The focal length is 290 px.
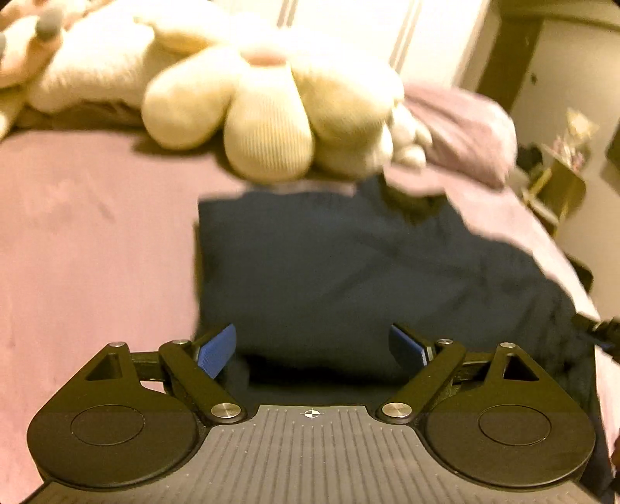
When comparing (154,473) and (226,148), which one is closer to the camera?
(154,473)

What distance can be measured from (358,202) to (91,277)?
1.077ft

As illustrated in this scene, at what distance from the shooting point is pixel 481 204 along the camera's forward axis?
0.598m

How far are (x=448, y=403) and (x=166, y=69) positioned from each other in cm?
60.1

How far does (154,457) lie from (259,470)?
0.021m

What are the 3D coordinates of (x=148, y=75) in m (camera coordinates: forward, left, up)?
(0.410, 0.310, 0.346)

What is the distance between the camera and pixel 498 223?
0.547 m

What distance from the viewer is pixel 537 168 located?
1795mm

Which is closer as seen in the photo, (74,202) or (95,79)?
(74,202)

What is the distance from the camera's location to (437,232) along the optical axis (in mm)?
396

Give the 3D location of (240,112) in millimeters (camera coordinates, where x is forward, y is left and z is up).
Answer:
(408, 113, 226)

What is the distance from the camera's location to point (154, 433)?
0.047 meters

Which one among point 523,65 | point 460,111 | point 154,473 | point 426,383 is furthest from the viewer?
point 523,65

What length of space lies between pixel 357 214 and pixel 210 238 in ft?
0.596

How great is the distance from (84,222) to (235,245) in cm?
21.7

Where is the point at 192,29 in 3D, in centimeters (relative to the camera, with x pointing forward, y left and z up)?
(36.3, 20.9, 39.9)

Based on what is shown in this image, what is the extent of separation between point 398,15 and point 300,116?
1.780 meters

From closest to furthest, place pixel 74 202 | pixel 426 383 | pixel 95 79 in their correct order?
pixel 426 383 → pixel 74 202 → pixel 95 79

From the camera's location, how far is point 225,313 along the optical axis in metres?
0.203

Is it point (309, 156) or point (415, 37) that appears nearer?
point (309, 156)

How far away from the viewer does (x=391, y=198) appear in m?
0.427

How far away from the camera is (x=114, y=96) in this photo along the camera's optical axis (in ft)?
1.431

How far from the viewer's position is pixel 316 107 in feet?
1.343
